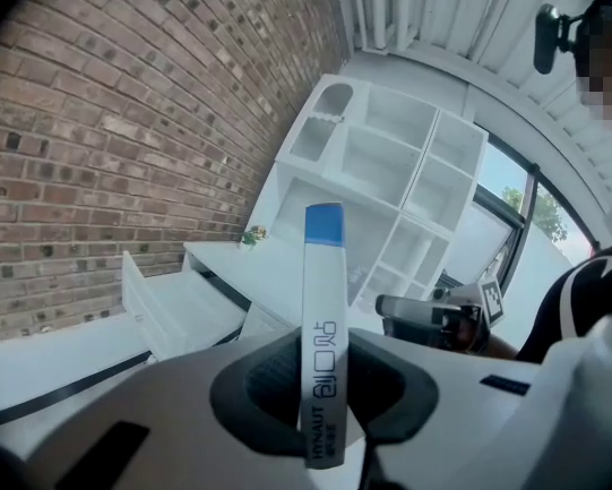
* **farther one between the spot at (x=253, y=108) and the box at pixel (x=324, y=329):** The spot at (x=253, y=108)
* **the spot at (x=455, y=323) or the drawer at pixel (x=179, y=308) in front:** The spot at (x=455, y=323)
* **camera range gap the spot at (x=407, y=265) over the spot at (x=218, y=292):** 12.0 in
* **the spot at (x=384, y=125) z distance from camera:** 35.6 in
* **the spot at (x=247, y=93) depth estimate:** 24.6 in
